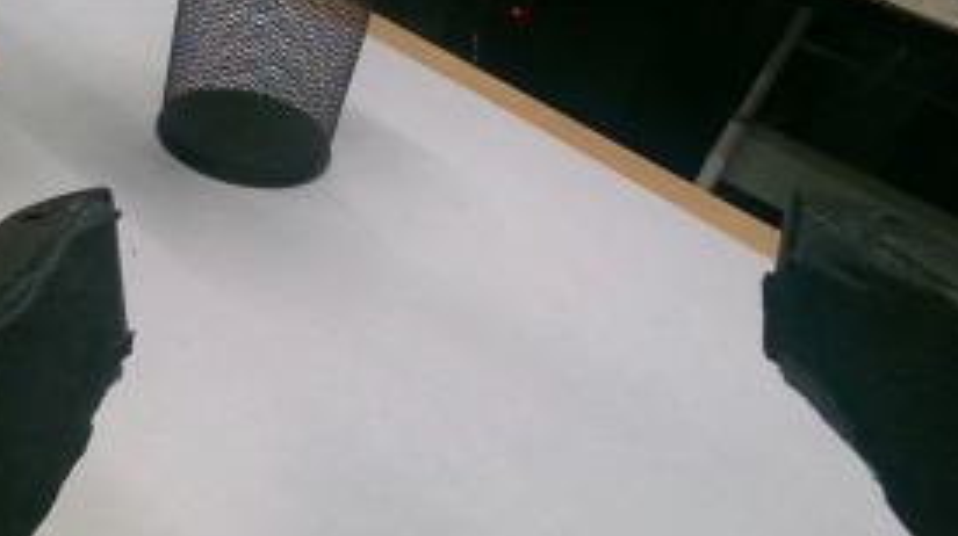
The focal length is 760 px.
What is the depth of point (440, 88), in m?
0.49
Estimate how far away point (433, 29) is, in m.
1.80
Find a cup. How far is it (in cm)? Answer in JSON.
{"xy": [269, 46], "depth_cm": 30.3}
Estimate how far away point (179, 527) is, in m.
0.19
